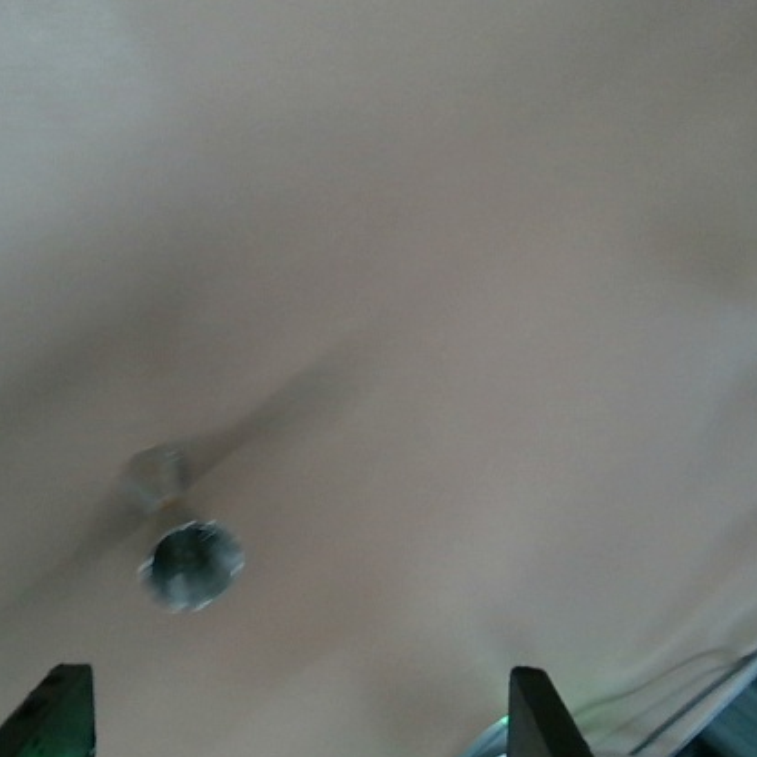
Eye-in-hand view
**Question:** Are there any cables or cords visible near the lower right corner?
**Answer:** Yes, there are.

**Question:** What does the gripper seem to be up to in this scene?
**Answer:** Possibly approaching the small shiny object to pick it up

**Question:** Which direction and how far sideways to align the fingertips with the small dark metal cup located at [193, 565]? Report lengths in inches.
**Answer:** 2.7 to the left

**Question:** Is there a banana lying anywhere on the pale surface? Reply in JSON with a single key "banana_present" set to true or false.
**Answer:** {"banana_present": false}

